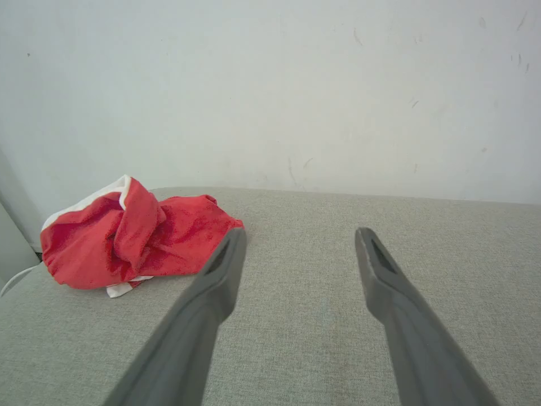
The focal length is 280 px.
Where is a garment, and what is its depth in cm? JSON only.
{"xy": [123, 238], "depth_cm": 25.4}
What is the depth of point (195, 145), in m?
0.604
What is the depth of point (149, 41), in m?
0.496
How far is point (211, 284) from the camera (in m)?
0.077
